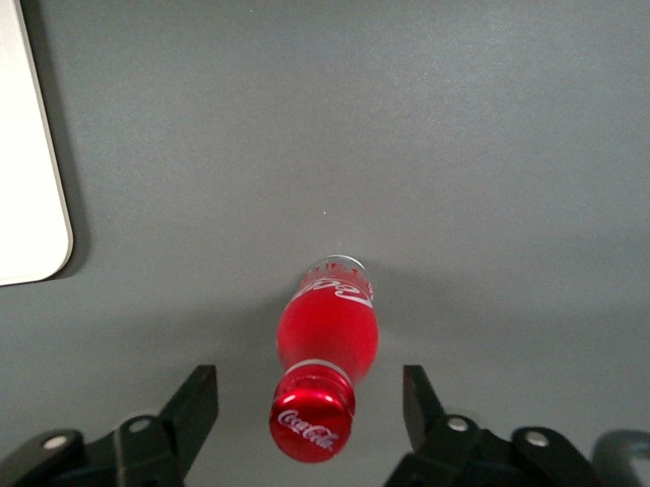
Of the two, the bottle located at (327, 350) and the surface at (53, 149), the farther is the surface at (53, 149).
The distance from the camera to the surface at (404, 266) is 11.7 inches.
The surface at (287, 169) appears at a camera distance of 11.4 inches.
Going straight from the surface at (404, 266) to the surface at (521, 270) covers 3.5 inches.
